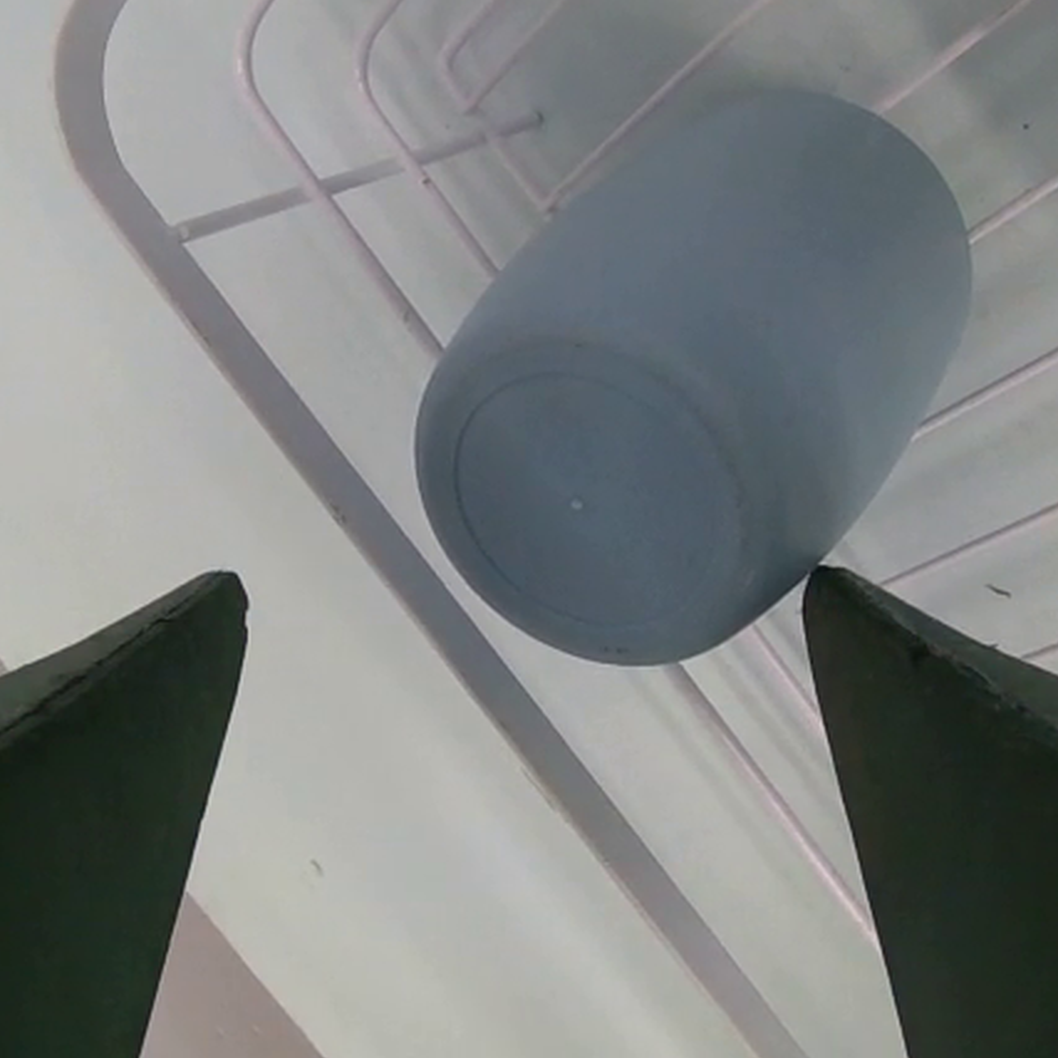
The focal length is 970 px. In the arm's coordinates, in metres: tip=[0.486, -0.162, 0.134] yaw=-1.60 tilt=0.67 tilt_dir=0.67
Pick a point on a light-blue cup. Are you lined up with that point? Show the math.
Light-blue cup: pixel (687, 385)
Spot straight below the gripper: (521, 588)
Offset right in the picture ≈ 0.028 m
Offset up in the picture ≈ 0.039 m
Picture right, in the arm's axes = (cos(yaw), sin(yaw)) = (cos(-1.60), sin(-1.60)) = (-0.029, -1.000)
Picture up, in the arm's axes = (-sin(yaw), cos(yaw)) = (1.000, -0.029)
Move = offset right · picture right + offset up · picture up = 0.028 · (-0.029, -1.000) + 0.039 · (1.000, -0.029) = (0.038, -0.029) m
Goal = tip + move = (0.486, -0.162) + (0.038, -0.029) = (0.524, -0.191) m
Length of the move = √(0.038² + (-0.029)²) = 0.048 m
Lined up (within 0.02 m)? 0.048 ≥ 0.02, so no
